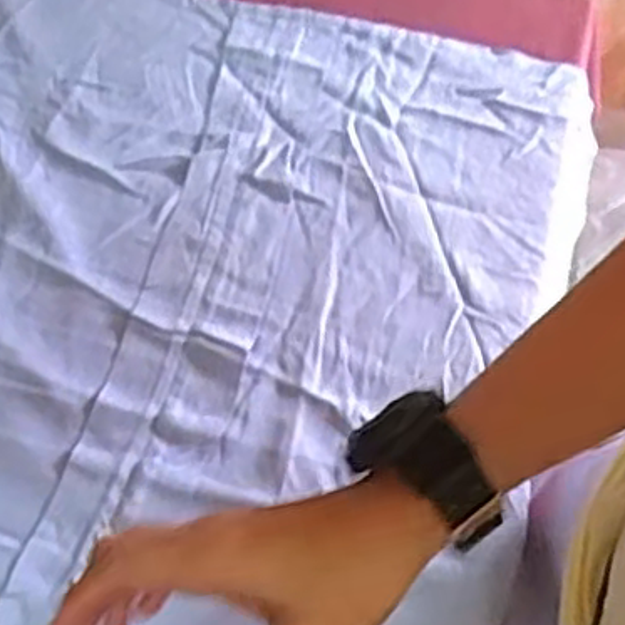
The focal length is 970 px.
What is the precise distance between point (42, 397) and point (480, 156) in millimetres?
354

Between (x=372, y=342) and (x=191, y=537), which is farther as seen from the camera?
(x=372, y=342)

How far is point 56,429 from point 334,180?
0.263 metres

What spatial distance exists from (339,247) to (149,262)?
0.128 metres

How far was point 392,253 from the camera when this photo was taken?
0.675 m

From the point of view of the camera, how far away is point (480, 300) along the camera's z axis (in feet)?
2.171

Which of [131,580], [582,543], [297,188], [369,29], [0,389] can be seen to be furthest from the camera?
[369,29]

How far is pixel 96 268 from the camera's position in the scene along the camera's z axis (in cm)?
63.9

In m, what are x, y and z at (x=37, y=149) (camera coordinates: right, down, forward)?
(-0.192, -0.112, 0.679)

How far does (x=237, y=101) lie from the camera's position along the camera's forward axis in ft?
2.364

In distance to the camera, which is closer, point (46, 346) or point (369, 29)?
point (46, 346)

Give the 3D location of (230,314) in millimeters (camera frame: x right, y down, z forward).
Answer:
(-54, 2, 630)

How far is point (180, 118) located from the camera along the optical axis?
2.321 ft

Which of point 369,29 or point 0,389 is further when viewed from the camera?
point 369,29

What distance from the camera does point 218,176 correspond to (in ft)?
2.250

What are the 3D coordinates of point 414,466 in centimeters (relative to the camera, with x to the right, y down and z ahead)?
(4.0, 6.2, 38.8)

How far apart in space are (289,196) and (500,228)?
0.479 ft

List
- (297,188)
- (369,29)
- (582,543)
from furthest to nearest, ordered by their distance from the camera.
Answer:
(369,29) → (297,188) → (582,543)

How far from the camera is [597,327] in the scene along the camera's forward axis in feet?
1.317

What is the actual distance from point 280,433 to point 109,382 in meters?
0.111

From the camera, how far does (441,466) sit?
38.8 cm

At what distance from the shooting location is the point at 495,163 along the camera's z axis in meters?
0.724

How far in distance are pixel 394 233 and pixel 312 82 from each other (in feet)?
0.446
